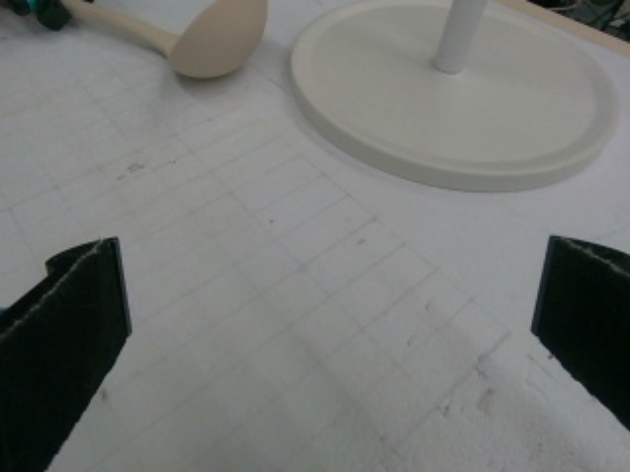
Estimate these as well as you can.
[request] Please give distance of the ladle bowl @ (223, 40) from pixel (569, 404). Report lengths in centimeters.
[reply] 24.7 centimeters
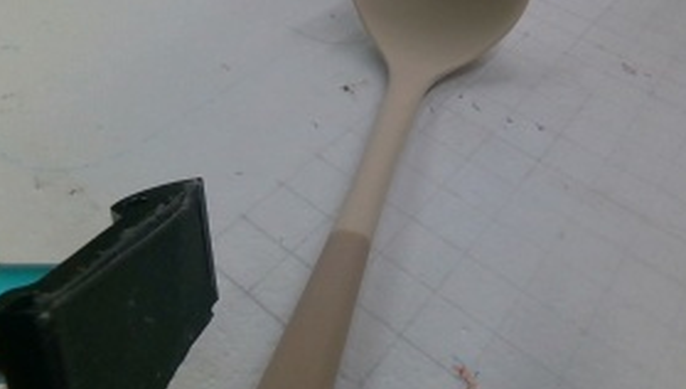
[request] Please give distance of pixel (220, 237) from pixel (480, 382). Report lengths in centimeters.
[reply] 10.0 centimeters
